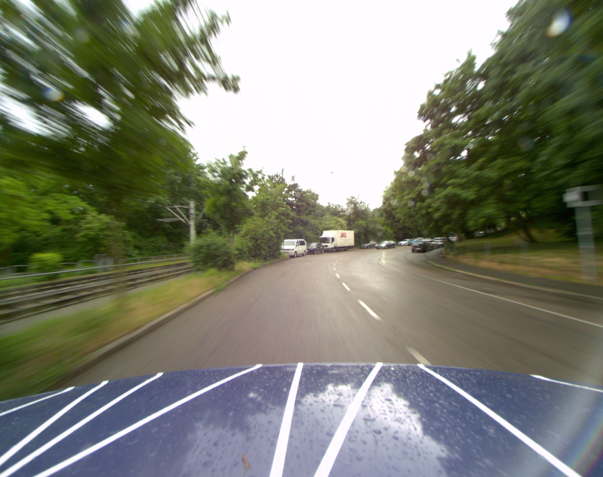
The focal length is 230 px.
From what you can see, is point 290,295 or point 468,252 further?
point 468,252

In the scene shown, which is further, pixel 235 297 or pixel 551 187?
pixel 551 187

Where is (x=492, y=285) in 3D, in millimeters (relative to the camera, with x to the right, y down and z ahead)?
(7338, 1793, 8966)

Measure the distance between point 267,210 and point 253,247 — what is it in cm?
521

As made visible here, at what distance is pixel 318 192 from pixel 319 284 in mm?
52026

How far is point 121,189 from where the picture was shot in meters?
4.50

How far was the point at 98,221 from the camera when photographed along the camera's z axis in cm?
2088

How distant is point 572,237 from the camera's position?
46.9 feet

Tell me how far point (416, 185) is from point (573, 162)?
9765mm

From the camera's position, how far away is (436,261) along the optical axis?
704 inches

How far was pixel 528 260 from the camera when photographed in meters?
10.6

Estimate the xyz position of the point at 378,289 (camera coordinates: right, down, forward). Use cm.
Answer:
(273, 181, 825)

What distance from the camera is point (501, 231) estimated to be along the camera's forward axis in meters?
33.8

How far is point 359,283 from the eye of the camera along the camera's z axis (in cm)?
942

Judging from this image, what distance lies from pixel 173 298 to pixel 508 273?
44.3 ft

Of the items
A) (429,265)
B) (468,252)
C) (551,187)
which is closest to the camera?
(551,187)

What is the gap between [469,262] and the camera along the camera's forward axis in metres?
14.6

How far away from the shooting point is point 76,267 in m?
17.1

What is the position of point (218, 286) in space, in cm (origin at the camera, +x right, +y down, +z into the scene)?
(-288, 167, 804)

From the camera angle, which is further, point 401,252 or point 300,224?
point 300,224

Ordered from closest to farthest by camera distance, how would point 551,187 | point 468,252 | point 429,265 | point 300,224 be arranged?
1. point 551,187
2. point 429,265
3. point 468,252
4. point 300,224

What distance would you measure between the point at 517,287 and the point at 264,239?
45.6 feet

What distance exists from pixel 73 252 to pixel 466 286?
28949 millimetres
